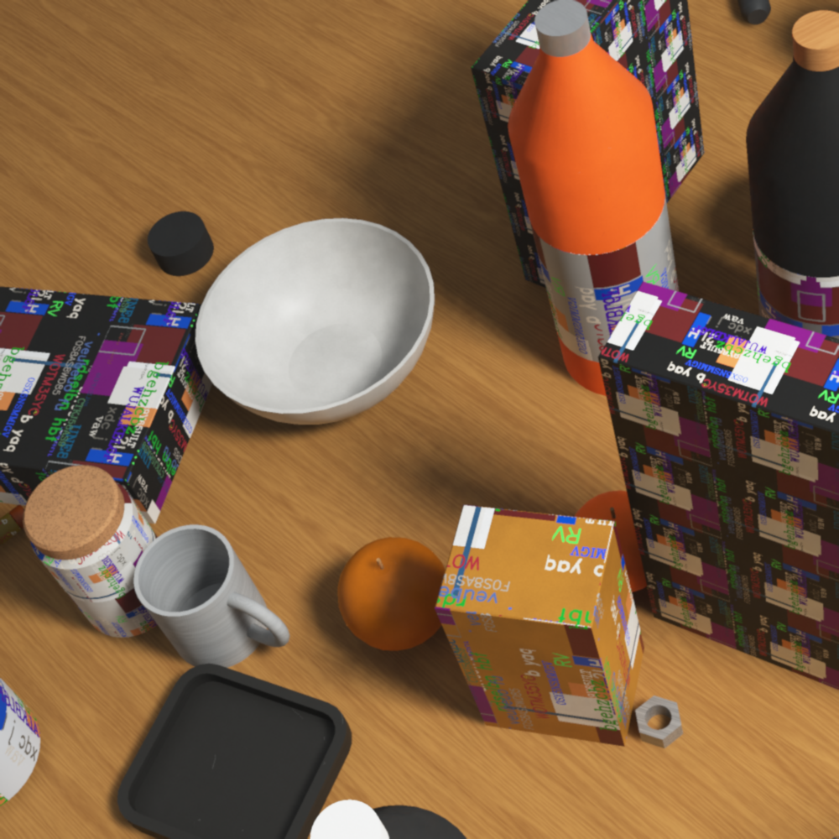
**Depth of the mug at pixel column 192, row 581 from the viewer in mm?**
1121

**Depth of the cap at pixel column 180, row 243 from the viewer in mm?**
1299

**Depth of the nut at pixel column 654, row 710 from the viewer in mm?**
1006

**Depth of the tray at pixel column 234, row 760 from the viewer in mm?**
1053

